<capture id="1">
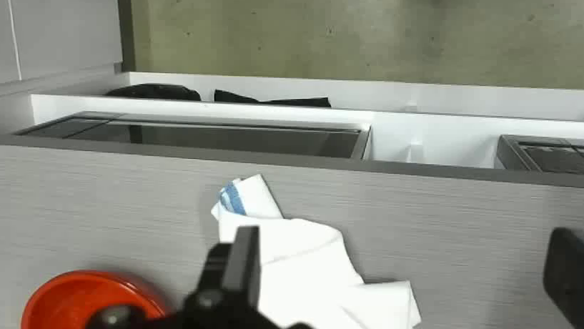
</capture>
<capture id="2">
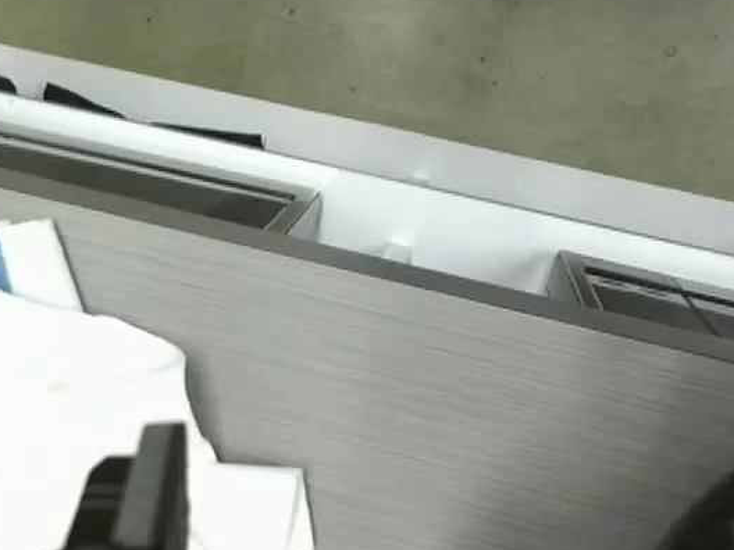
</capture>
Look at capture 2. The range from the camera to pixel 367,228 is 882 mm.
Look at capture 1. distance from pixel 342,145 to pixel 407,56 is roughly 667 mm
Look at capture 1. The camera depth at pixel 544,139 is 807 mm.
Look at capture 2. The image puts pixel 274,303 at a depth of 458 mm.
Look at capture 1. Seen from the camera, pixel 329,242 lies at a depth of 450 mm.
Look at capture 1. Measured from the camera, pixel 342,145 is 743 mm away.
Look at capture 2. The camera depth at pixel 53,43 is 1403 mm.
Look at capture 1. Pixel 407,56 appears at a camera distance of 1324 mm.
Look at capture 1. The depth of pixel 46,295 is 491 mm.
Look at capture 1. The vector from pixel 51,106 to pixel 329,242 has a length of 754 mm.
